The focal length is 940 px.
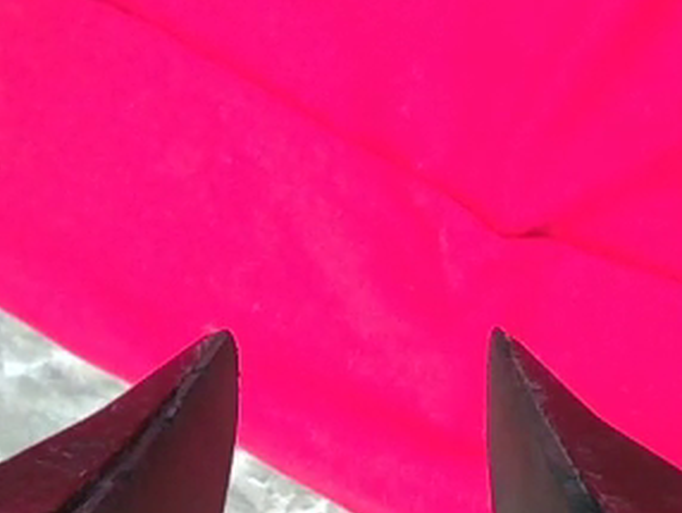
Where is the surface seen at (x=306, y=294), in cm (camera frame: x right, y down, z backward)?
(-1.1, 1.2, -30.5)

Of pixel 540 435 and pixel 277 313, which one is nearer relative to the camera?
pixel 540 435

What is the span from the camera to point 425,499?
11.71 inches

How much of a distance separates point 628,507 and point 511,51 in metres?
0.204

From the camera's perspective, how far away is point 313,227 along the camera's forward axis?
0.300m

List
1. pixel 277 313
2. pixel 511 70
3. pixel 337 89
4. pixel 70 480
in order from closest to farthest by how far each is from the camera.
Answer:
pixel 70 480 < pixel 511 70 < pixel 337 89 < pixel 277 313

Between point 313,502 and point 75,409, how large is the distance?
102 millimetres

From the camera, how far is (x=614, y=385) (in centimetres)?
26.6

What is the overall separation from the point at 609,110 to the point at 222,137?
0.409ft

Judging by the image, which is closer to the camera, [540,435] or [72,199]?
[540,435]

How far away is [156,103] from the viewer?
31.8 cm

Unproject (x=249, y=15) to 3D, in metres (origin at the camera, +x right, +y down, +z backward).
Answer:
(-0.029, -0.077, -0.299)

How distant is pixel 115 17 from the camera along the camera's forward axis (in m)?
0.320

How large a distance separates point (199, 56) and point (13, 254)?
0.110 meters

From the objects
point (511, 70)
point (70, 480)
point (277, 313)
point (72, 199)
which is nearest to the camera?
point (70, 480)

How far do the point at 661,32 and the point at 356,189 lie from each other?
10.1 centimetres

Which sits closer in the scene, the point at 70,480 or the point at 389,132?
the point at 70,480

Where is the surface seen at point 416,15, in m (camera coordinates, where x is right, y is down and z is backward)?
(0.022, -0.071, -0.276)

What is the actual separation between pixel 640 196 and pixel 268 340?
0.129m

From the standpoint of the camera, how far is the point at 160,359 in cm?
33.2

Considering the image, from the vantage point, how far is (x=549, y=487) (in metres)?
0.087

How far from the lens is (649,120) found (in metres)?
0.251

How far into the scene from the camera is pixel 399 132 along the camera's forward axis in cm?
28.3
